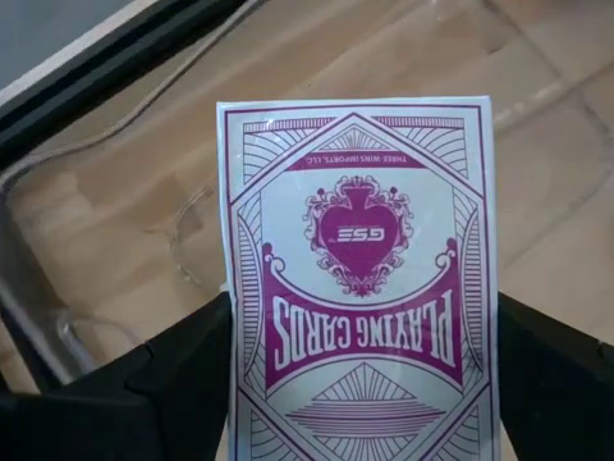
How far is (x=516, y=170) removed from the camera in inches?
8.66

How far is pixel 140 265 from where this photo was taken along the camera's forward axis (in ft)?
0.817

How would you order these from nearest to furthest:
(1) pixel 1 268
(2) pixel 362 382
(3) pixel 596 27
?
(2) pixel 362 382 → (3) pixel 596 27 → (1) pixel 1 268

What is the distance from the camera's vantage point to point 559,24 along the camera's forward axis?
0.715 feet

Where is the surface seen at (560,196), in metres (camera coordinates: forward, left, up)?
(0.217, -0.137, 0.018)

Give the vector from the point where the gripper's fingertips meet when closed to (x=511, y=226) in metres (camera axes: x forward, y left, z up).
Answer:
(0.111, -0.097, 0.022)

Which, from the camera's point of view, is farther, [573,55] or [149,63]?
[149,63]

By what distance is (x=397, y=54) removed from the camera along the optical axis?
0.229 m

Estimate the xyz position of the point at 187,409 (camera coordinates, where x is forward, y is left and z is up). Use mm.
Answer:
(69, 20, -30)

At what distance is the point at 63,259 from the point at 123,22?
0.144 m

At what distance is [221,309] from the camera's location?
0.092 m

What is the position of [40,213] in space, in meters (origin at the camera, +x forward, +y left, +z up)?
(0.258, 0.163, 0.011)

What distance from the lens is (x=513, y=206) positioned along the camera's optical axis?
22.0cm

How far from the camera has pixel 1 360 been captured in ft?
0.845

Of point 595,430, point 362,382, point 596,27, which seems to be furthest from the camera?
point 596,27

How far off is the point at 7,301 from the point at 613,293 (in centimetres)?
33.7

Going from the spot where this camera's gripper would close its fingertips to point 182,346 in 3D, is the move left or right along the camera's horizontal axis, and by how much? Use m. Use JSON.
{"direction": "left", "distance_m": 0.036}

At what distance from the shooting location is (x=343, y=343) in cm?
8.7

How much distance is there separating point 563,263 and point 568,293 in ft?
0.055

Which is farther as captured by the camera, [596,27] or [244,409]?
[596,27]

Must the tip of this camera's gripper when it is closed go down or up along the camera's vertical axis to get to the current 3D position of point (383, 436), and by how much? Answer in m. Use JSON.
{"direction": "down", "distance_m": 0.023}

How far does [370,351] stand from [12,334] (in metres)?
0.239

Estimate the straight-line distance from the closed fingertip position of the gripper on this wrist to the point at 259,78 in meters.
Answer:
0.174

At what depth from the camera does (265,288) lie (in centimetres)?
9.0

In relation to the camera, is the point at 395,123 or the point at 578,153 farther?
the point at 578,153

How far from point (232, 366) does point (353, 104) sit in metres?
0.064

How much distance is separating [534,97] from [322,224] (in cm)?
19.0
